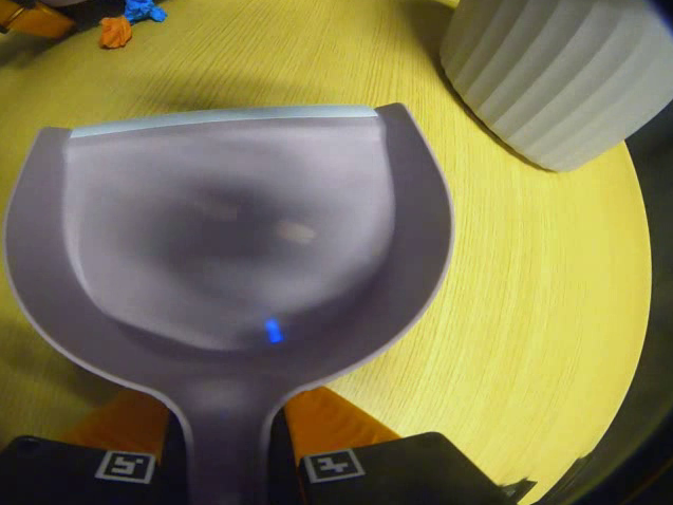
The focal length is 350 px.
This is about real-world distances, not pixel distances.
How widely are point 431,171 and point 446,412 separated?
0.512 ft

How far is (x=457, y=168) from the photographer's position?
23.0cm

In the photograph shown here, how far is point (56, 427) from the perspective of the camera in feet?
0.374

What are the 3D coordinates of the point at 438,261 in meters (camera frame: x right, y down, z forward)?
(0.045, 0.005, 0.141)

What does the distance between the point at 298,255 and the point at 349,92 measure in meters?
0.147

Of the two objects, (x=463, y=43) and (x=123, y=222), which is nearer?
(x=123, y=222)

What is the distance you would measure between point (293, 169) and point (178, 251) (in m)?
0.076

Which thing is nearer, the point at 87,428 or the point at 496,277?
the point at 87,428

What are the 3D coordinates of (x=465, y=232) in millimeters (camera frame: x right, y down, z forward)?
(88, -12, 216)

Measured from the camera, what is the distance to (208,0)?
222mm

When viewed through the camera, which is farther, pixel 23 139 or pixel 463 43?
pixel 463 43

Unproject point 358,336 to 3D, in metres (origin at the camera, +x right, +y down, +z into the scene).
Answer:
(0.011, 0.040, 0.140)

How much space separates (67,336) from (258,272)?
0.306 feet

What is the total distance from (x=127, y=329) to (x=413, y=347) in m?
0.151

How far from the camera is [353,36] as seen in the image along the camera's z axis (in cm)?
24.8

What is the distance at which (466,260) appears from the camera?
0.210m

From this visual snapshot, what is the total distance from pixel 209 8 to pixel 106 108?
6.32 inches

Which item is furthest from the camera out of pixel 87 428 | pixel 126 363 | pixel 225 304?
pixel 225 304

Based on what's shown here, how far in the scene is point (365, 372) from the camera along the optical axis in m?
0.173

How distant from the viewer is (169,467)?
0.067 meters

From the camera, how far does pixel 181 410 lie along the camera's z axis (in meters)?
0.096

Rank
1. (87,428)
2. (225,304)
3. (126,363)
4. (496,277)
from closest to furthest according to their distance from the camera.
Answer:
(87,428), (126,363), (225,304), (496,277)

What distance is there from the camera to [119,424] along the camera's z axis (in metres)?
0.081
